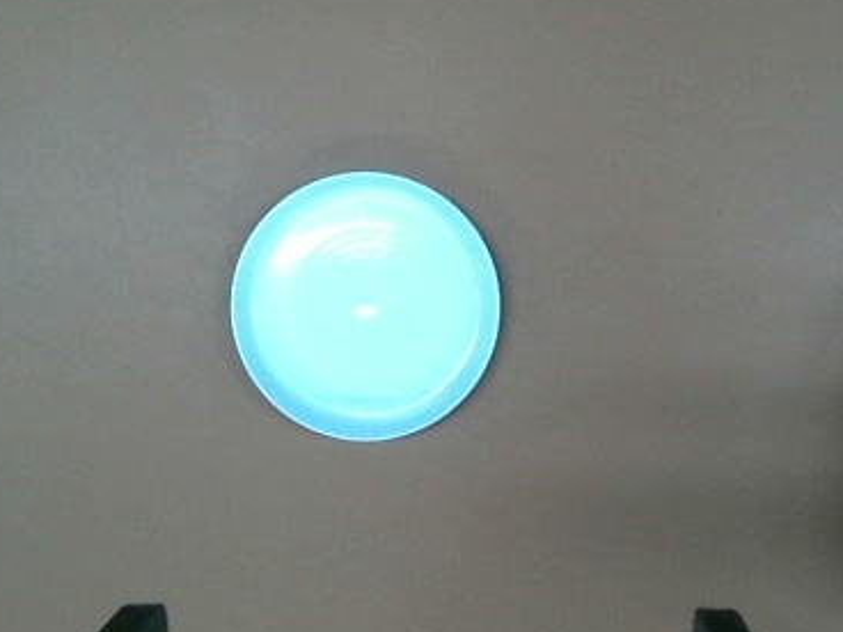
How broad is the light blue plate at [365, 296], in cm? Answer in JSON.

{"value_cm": 18.7}

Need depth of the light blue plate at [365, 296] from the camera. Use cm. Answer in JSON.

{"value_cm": 62.8}

